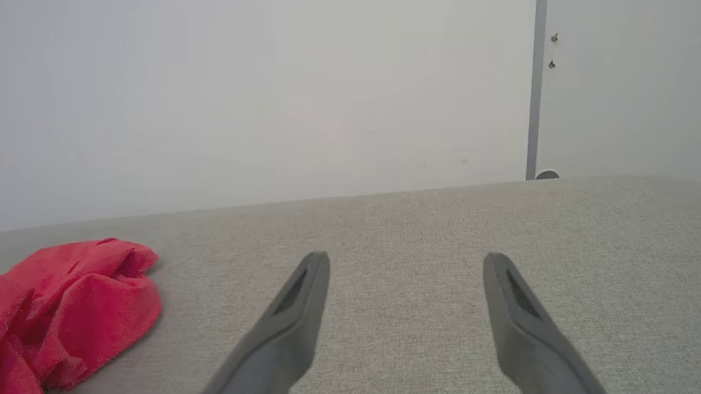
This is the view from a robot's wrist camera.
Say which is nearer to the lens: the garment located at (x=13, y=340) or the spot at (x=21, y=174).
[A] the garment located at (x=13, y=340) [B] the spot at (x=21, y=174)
[A] the garment located at (x=13, y=340)
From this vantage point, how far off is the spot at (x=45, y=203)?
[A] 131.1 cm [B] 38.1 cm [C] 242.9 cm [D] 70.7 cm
[D] 70.7 cm
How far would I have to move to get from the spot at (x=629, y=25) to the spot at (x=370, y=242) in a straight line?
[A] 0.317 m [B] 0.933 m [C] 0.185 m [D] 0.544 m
[D] 0.544 m
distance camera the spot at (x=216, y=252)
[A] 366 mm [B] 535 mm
[A] 366 mm
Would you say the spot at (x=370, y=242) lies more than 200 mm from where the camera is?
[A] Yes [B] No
[A] Yes
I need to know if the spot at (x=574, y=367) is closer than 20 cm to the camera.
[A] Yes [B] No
[A] Yes
